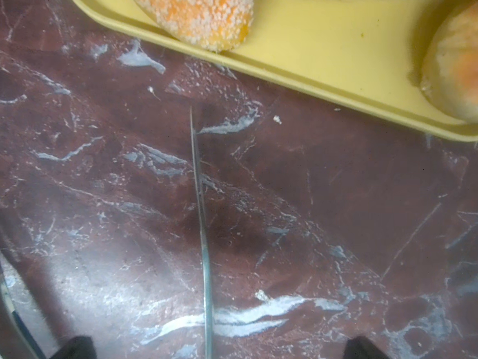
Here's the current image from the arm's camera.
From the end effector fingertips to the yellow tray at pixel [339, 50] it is 160 mm.
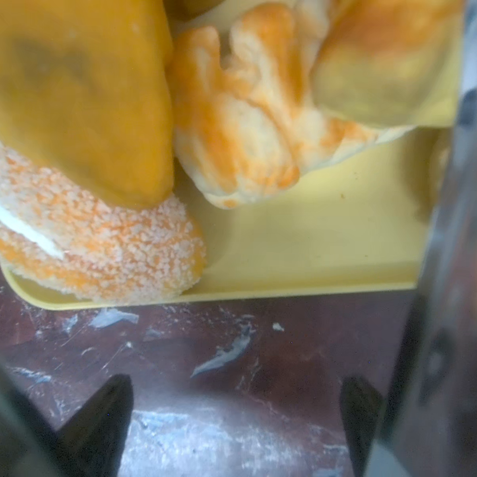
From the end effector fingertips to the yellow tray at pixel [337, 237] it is 78 mm.
